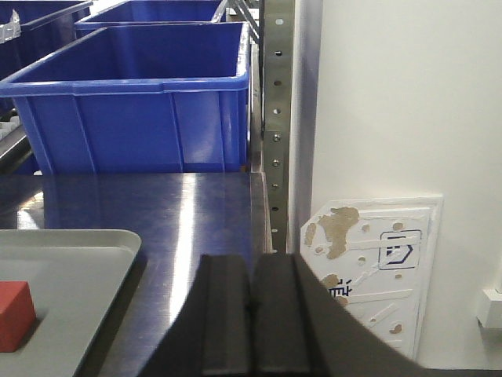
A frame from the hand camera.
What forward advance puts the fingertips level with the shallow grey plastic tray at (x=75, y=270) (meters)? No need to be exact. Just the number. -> 0.21
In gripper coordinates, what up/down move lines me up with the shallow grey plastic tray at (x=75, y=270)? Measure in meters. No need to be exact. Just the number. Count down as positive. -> +0.14
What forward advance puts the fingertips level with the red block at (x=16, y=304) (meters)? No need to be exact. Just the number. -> 0.13
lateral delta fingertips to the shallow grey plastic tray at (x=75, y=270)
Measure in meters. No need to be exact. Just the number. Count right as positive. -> -0.16
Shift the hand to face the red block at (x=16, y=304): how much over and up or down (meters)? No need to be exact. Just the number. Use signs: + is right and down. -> -0.16, +0.11
